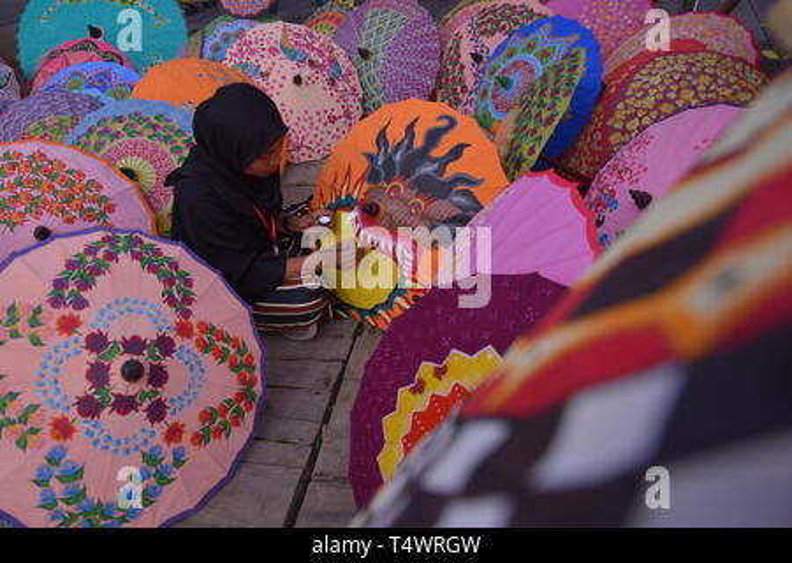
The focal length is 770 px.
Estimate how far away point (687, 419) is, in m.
0.959
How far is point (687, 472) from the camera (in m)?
0.962
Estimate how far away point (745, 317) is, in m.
0.945
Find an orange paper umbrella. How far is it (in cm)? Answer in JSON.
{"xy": [405, 190], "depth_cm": 260.7}
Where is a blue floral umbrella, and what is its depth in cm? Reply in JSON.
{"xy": [530, 67], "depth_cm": 301.8}
